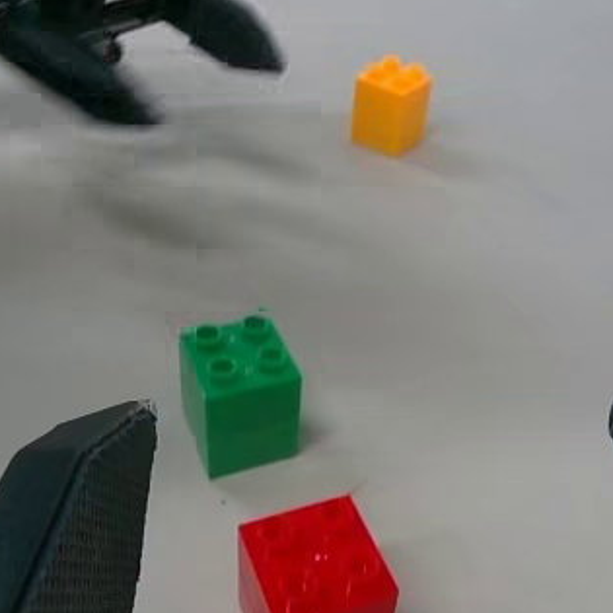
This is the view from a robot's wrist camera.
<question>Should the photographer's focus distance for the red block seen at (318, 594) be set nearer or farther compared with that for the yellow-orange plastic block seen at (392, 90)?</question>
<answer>nearer</answer>
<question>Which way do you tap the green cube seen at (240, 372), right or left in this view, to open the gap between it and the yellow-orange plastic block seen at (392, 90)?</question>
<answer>left</answer>
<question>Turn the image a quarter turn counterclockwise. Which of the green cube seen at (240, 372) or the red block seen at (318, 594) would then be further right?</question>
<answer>the red block</answer>
